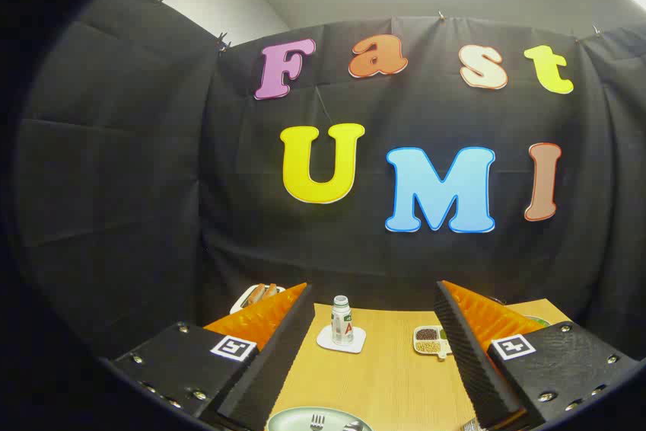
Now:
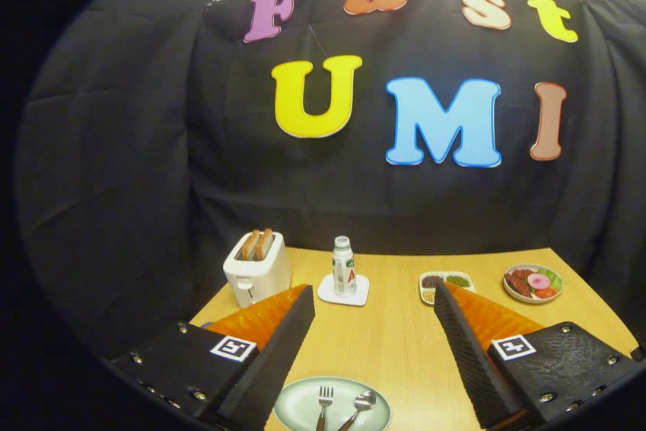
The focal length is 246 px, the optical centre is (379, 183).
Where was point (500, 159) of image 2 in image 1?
[494, 225]
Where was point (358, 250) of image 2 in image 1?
[356, 306]
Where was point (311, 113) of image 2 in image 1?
[316, 180]
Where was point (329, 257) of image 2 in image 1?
[328, 311]
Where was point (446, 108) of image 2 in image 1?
[442, 178]
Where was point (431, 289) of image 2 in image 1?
[424, 341]
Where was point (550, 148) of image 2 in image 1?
[544, 208]
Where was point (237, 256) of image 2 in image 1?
[243, 304]
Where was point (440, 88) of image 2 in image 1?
[437, 158]
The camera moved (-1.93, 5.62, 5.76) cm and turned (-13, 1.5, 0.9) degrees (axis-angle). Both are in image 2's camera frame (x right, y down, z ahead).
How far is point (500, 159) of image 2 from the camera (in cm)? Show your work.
Match in image 1: (494, 225)
Lens distortion: too large to triangulate
Depth ≈ 69.3 cm
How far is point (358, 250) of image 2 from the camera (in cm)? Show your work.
Match in image 1: (356, 306)
Lens distortion: too large to triangulate
Depth ≈ 78.8 cm
